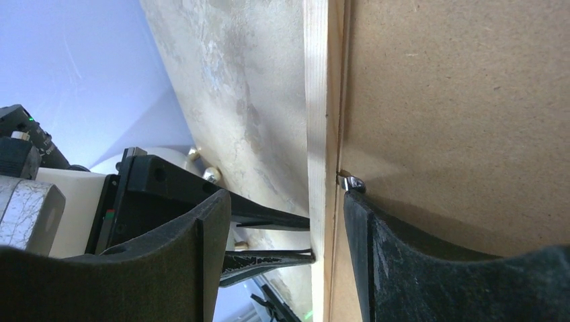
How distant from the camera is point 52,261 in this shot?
0.04 m

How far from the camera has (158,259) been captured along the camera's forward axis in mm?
67

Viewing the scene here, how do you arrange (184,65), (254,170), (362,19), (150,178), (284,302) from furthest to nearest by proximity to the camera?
(284,302) → (184,65) → (254,170) → (150,178) → (362,19)

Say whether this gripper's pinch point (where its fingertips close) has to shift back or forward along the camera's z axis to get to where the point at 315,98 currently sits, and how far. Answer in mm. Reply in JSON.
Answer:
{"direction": "back", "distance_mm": 19}

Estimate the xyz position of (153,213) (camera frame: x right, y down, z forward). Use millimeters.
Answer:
(-78, 27, 166)

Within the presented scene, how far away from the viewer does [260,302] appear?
534 mm

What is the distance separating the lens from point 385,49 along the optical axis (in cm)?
9.5

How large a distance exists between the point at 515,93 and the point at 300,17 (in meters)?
0.10

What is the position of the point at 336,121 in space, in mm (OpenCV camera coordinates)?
(20, -20, 131)

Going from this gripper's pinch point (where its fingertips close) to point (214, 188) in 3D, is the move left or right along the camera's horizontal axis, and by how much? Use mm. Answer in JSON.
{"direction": "left", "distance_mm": 46}

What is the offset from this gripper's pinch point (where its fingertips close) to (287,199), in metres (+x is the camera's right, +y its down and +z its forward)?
(-0.001, 0.014, 0.106)

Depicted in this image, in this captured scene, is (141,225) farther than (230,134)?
No

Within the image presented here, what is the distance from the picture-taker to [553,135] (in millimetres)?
69

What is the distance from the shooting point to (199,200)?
0.17m

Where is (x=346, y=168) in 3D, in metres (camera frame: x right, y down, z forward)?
(0.027, 0.001, 0.142)

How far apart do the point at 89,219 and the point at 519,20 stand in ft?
0.62

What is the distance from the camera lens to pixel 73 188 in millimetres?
142

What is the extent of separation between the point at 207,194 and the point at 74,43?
1.331 feet

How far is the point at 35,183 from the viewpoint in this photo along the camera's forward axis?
4.12 inches

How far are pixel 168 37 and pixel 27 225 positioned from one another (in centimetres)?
32.5

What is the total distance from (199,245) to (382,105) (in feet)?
0.27

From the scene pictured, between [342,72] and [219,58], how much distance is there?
165mm

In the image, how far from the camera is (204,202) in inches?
4.85

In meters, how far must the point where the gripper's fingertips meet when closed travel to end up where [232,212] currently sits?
0.05

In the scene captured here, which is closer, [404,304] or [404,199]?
[404,304]

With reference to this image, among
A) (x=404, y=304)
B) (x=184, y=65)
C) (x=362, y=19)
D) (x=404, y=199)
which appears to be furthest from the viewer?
(x=184, y=65)

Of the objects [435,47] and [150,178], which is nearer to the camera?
[435,47]
